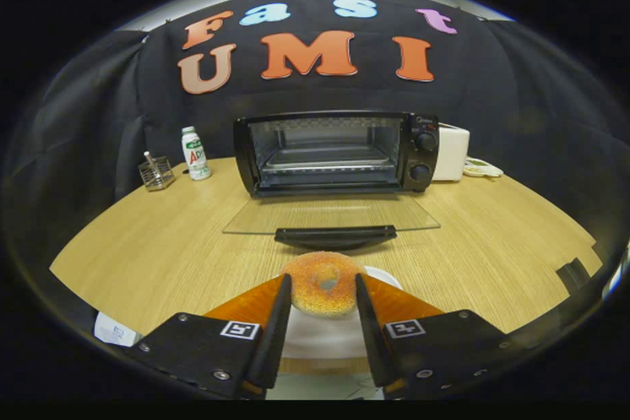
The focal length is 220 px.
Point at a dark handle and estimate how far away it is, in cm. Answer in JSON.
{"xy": [335, 236], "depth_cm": 26.2}
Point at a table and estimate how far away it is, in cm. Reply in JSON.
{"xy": [155, 240], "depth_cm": 32.5}
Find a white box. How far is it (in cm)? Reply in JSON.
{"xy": [451, 152], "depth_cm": 42.1}
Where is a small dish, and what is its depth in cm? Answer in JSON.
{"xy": [482, 167], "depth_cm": 52.8}
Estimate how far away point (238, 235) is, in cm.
33.6
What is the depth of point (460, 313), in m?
0.07
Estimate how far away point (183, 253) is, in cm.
29.2
